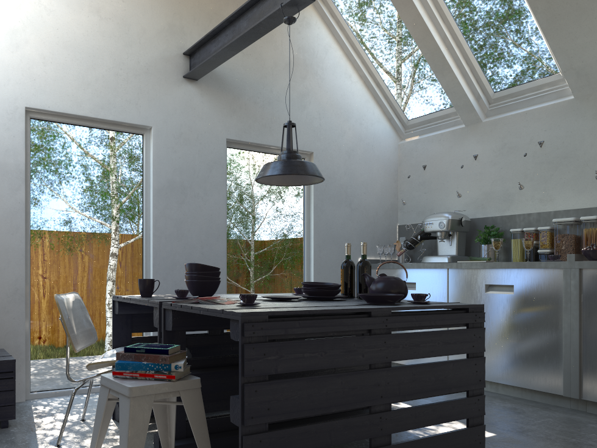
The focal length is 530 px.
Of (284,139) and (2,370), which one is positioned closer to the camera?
(2,370)

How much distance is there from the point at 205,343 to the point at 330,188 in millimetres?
2981

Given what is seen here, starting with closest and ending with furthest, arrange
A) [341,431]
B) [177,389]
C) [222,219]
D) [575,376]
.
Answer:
[177,389] → [341,431] → [575,376] → [222,219]

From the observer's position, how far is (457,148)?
548 centimetres

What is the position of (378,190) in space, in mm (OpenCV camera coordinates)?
(840, -348, 5848)

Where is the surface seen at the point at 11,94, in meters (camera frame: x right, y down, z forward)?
(-2.02, -0.93, 3.67)

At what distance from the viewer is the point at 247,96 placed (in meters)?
4.92

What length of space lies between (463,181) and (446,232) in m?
0.58

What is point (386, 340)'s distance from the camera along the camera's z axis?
2468 millimetres

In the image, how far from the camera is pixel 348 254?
3.40 m

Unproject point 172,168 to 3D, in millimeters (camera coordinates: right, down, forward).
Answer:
(-1042, -460, 4394)

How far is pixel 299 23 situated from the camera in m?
5.34

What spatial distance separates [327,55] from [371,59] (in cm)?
48

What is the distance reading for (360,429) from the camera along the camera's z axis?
7.66 feet

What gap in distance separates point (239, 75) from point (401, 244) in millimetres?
2407

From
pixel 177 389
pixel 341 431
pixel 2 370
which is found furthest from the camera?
pixel 2 370

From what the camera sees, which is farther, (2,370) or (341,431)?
(2,370)

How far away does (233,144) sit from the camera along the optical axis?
4847 millimetres

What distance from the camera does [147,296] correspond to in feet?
10.2

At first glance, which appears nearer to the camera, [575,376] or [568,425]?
[568,425]

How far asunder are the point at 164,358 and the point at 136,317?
1342 mm

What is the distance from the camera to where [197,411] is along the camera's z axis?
84.3 inches

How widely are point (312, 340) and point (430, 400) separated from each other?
224 centimetres
